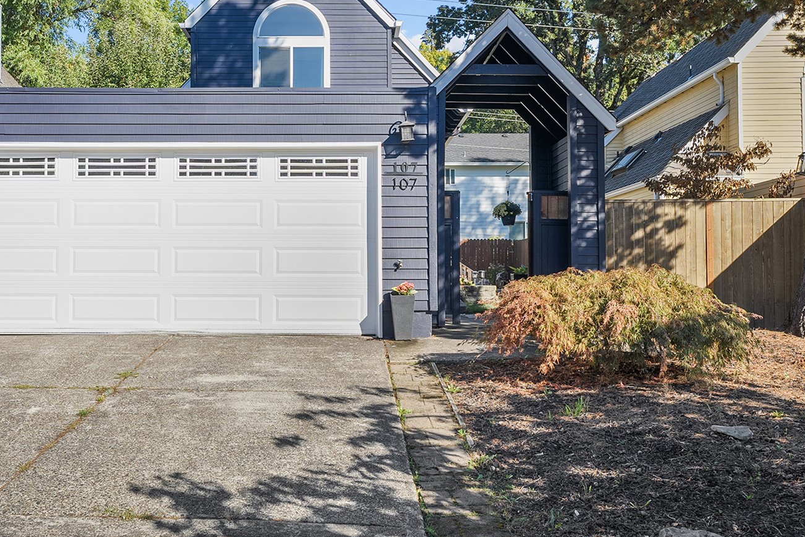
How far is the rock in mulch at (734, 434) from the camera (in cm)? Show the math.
Edges: (712, 431), (752, 432)
Real span ≈ 27.3 cm
Span in pixels = √((752 − 712)² + (432 − 431)²) = 40 px
Focal length ≈ 730 px
Depth = focal length × real span / span in pixels = 730 × 27.3 / 40 = 498.2 cm
